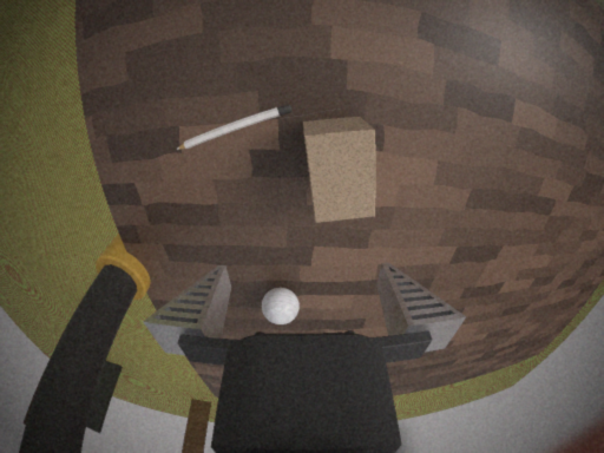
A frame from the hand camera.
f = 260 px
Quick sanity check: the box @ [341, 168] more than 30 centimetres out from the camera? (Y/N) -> N
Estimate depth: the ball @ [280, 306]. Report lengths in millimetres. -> ~296 millimetres
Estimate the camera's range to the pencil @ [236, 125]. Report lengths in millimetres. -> ~210 millimetres
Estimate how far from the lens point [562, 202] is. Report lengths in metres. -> ~0.258 metres
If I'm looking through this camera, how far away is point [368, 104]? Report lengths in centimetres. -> ~20.6 centimetres
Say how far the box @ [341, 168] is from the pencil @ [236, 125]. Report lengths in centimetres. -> ~10.0 centimetres
